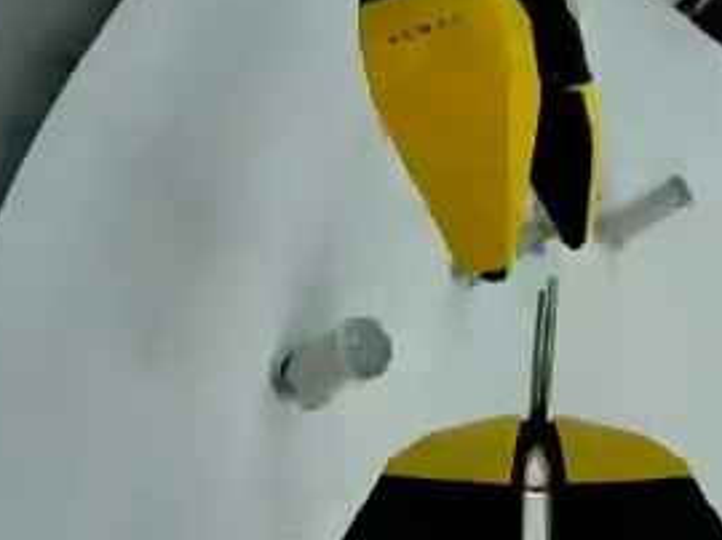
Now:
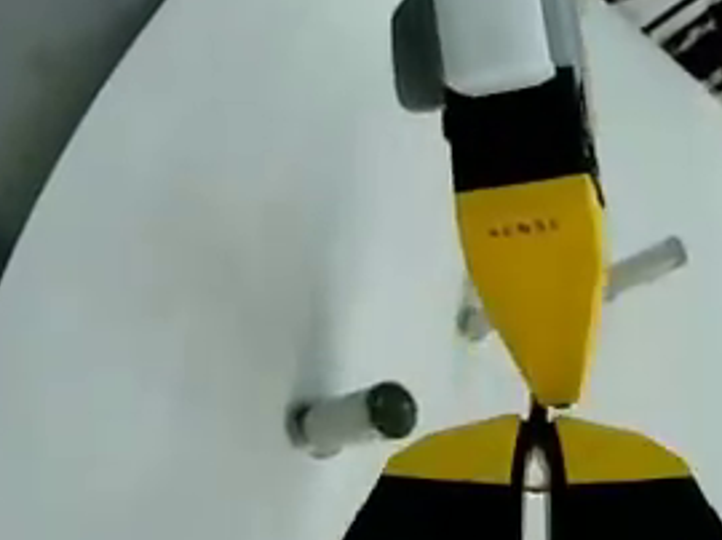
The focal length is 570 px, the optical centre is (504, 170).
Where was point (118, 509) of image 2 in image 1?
[101, 469]
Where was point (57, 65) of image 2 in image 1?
[41, 40]
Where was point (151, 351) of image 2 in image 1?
[133, 309]
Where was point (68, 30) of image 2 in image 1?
[50, 6]
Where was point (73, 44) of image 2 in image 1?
[56, 19]
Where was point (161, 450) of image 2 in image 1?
[143, 408]
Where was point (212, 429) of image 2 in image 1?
[195, 385]
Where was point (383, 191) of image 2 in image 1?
[370, 144]
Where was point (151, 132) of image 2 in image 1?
[133, 97]
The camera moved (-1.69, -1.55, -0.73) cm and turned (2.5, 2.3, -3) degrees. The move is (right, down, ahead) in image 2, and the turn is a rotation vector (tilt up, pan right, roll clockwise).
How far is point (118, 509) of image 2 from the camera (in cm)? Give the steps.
Match in image 1: (101, 469)
Lens distortion: too large to triangulate
Depth by eye ≈ 13.7 cm
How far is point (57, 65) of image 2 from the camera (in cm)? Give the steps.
Match in image 1: (41, 40)
Lens distortion: too large to triangulate
Depth by eye ≈ 19.0 cm
